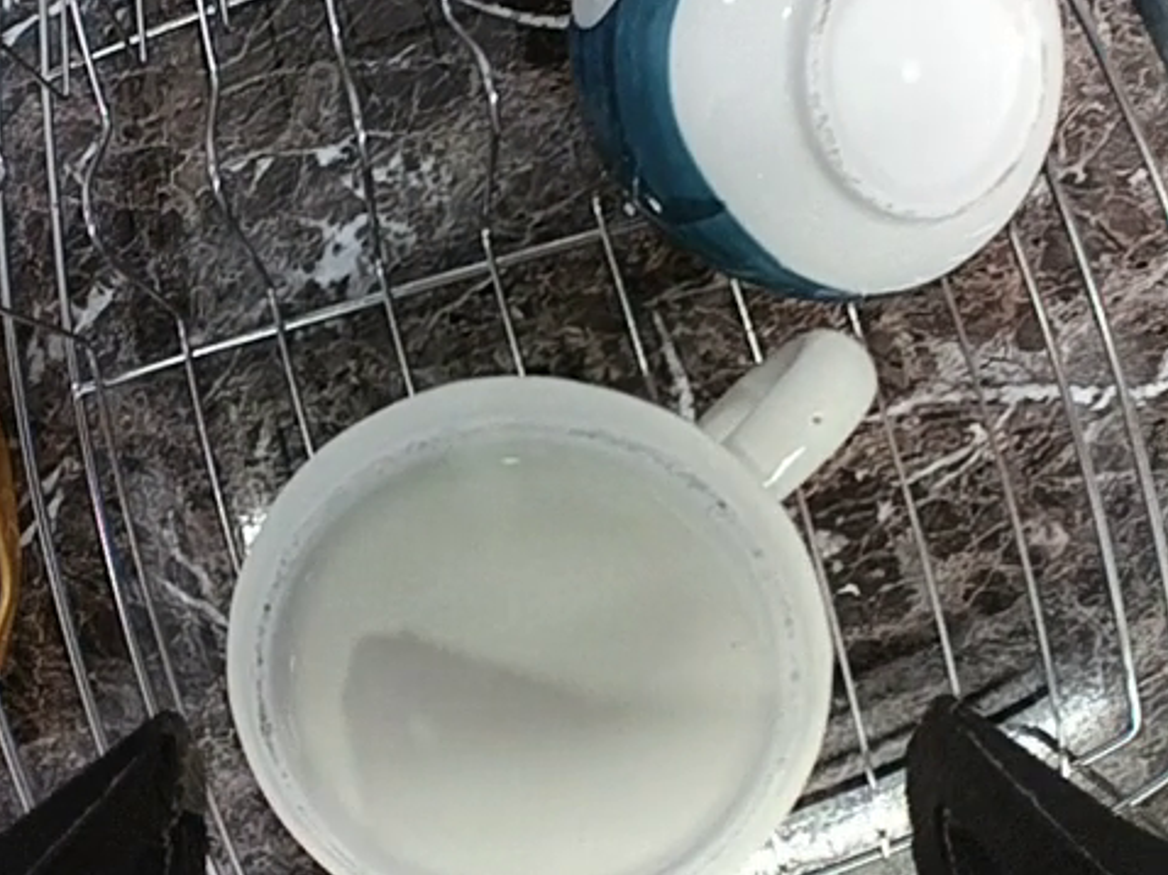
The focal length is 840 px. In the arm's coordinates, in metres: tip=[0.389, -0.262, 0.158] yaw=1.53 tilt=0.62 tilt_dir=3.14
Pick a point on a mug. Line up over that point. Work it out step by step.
Mug: at (529, 641)
Where the gripper would land: (563, 705)
Offset right in the picture ≈ -0.004 m
Offset up in the picture ≈ 0.010 m
Picture right, in the arm's axes = (cos(yaw), sin(yaw)) = (cos(1.53), sin(1.53)) = (0.041, 0.999)
Picture up, in the arm's axes = (-sin(yaw), cos(yaw)) = (-0.999, 0.041)
Move = offset right · picture right + offset up · picture up = -0.004 · (0.041, 0.999) + 0.010 · (-0.999, 0.041) = (-0.010, -0.004) m
Goal = tip + move = (0.389, -0.262) + (-0.010, -0.004) = (0.379, -0.266) m
Length of the move = √((-0.010)² + (-0.004)²) = 0.011 m
Lined up before the move (within 0.02 m)? 0.011 < 0.02, so yes
